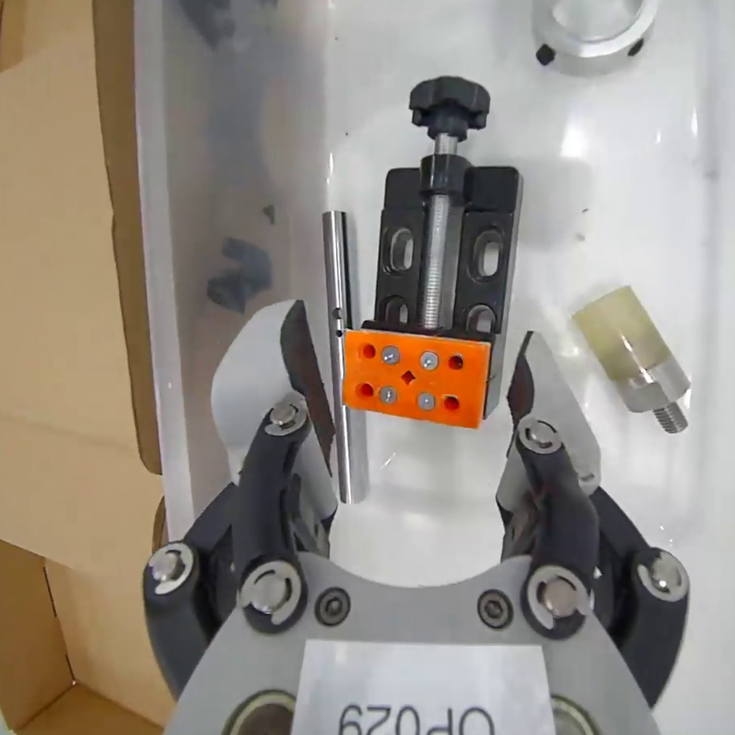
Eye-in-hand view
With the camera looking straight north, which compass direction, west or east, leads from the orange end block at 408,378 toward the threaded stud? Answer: East
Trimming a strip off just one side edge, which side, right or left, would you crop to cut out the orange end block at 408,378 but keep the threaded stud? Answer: Left
